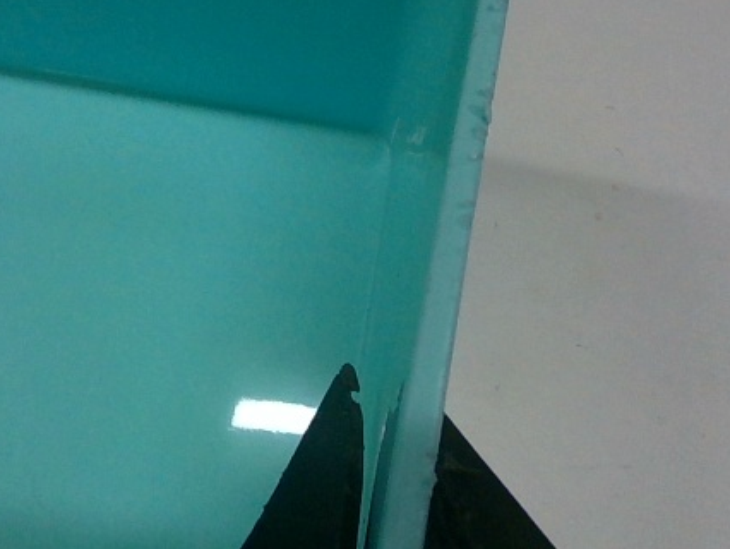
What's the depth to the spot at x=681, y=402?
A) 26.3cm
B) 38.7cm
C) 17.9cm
C
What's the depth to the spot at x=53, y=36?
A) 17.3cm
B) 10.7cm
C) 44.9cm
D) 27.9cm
A
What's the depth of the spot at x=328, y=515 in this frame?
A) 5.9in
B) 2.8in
B
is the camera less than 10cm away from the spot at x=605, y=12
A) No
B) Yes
A
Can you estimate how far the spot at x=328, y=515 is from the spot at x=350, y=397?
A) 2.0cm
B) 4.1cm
A
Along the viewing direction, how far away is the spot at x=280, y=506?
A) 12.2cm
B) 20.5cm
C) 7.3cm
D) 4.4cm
C
